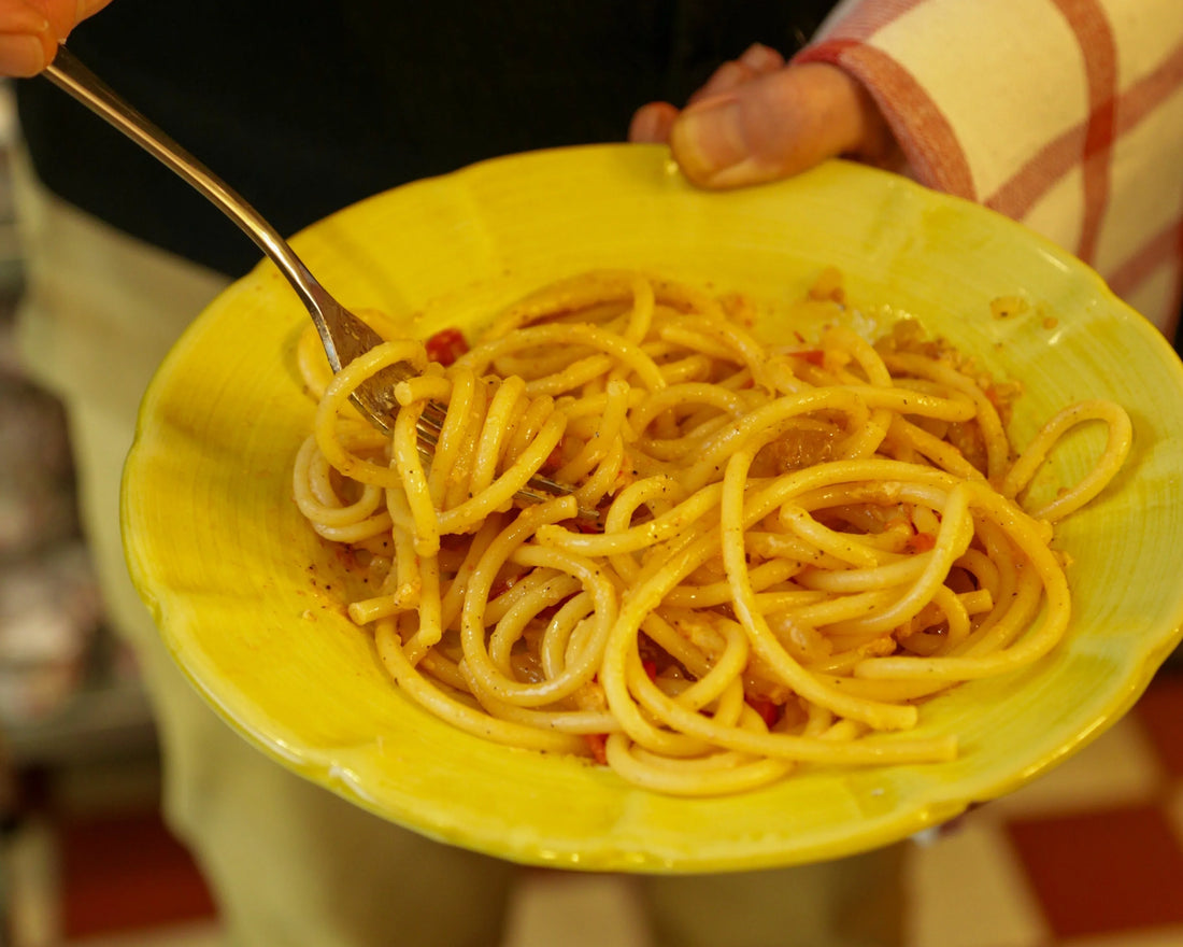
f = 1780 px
> How far does the fork handle near [182, 167] sit from the silver fork near [267, 236]?
Around 2.5 cm.
> At what distance from the camera does the fork handle near [182, 167] appear?
Estimated at 41.6 cm.
